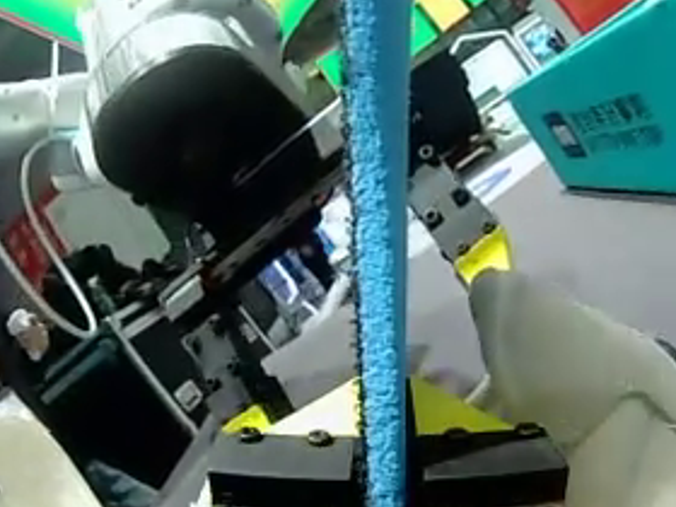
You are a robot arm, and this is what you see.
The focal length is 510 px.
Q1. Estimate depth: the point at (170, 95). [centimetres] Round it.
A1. 16 cm.

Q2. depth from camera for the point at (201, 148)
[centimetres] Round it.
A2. 18 cm.

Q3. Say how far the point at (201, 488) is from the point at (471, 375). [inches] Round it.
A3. 13 in.

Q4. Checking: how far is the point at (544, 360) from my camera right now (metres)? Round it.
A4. 0.10 m.

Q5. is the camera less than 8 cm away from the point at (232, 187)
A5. Nope.

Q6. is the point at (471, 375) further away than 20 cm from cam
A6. Yep.

